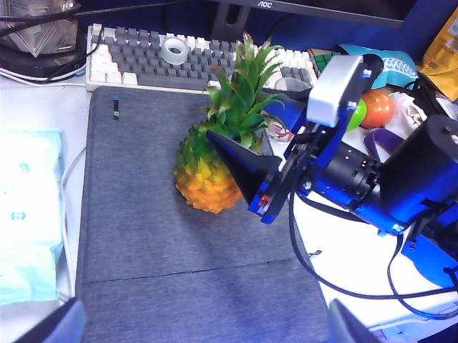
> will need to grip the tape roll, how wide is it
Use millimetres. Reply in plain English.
Just about 42 mm.
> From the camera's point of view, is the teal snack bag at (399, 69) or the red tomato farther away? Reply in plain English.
My answer is the teal snack bag.
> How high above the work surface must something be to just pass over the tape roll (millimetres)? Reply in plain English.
It reaches 69 mm.
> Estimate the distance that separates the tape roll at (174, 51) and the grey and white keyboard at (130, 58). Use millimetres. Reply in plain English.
About 78 mm, straight-line.
